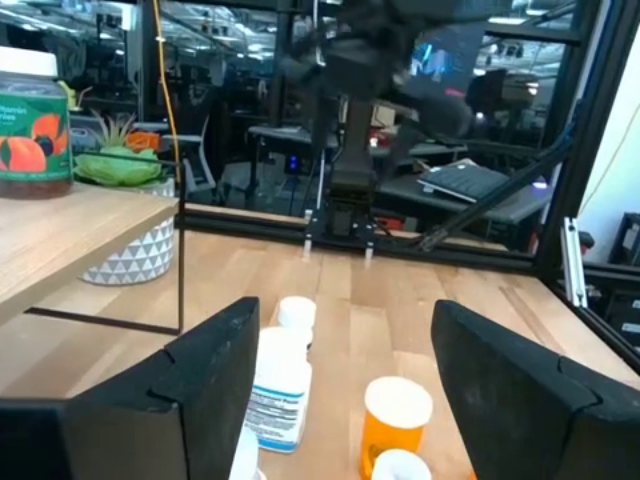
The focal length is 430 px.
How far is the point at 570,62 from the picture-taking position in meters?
3.36

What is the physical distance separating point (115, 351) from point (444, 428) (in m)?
0.32

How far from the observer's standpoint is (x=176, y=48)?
3.07m

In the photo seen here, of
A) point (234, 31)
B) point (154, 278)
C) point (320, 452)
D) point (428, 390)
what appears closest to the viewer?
point (320, 452)

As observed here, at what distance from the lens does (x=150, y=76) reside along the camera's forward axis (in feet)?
10.68

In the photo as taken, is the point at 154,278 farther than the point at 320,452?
Yes

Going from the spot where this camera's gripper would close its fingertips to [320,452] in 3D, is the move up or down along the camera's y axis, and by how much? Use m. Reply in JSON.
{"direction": "down", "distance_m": 0.147}

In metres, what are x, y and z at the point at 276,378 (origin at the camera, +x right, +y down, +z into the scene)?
(-0.031, 0.097, 0.301)

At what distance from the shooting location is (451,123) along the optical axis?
422 millimetres

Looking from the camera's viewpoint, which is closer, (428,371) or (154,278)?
(428,371)

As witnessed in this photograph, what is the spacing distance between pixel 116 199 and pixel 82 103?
2.83 metres

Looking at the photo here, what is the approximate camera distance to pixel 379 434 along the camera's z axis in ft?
0.94

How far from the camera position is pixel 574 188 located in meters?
0.71

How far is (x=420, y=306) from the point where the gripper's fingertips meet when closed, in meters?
0.51

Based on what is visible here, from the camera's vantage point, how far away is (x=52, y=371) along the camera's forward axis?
0.38 meters

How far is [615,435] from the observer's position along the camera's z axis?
0.162 ft

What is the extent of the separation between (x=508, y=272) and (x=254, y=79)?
2785 millimetres

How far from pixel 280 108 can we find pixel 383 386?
127.9cm

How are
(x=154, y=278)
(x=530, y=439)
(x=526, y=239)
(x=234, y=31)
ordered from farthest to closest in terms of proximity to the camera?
(x=234, y=31) → (x=526, y=239) → (x=154, y=278) → (x=530, y=439)

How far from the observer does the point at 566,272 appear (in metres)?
0.70

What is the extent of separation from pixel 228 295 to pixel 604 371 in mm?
453

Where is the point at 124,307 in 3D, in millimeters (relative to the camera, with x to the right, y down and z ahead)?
(-227, 78, 492)

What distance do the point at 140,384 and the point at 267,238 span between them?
729 millimetres

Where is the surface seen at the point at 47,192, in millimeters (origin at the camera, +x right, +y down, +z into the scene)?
(-230, -40, 355)

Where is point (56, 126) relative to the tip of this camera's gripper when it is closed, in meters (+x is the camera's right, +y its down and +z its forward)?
(-0.222, -0.113, 0.236)

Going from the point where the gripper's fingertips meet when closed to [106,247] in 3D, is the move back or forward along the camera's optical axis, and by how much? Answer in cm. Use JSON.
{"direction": "forward", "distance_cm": 17.4}
